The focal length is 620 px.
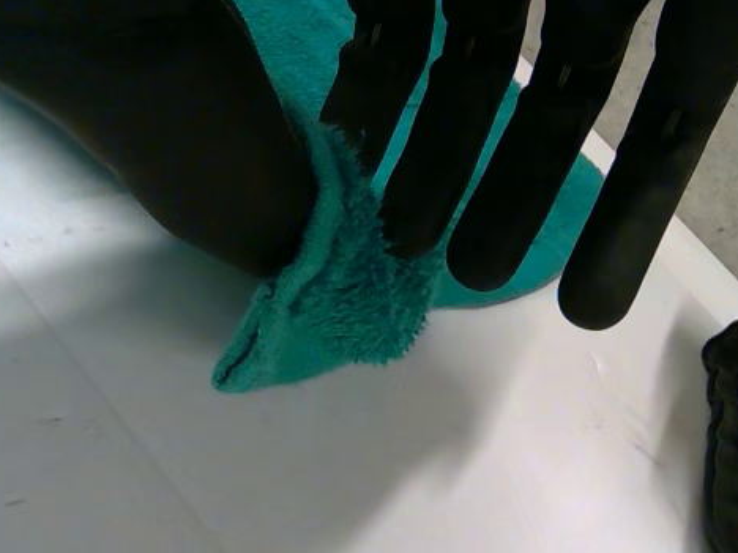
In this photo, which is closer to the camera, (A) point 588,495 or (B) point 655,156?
(B) point 655,156

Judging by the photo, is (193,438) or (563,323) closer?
(193,438)

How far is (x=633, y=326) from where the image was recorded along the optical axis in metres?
0.288

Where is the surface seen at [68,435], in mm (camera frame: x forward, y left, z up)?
(110, 52, -28)

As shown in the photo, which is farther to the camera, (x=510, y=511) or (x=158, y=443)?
(x=510, y=511)

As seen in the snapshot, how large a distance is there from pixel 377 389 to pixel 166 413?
0.056m

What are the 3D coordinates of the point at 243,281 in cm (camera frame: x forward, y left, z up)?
(15.4, 3.0, -0.1)

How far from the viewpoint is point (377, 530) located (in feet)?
0.432

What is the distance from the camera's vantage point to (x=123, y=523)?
0.347 ft

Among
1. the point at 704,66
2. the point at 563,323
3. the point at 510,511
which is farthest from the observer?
the point at 563,323

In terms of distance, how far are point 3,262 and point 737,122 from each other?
53.9cm

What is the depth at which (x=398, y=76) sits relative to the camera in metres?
0.137

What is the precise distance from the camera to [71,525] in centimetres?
10.2

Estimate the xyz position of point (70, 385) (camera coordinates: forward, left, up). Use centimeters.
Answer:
(11.5, 5.4, -2.0)

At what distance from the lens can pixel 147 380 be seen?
124mm

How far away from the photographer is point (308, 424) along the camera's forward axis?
0.139 m

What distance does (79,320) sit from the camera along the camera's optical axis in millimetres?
124

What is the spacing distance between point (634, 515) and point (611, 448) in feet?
0.082

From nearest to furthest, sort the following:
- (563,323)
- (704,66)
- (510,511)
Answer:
(704,66), (510,511), (563,323)

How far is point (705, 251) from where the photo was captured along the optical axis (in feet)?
1.683

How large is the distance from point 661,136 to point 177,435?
10.8 cm

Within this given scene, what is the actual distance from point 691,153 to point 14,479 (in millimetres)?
132
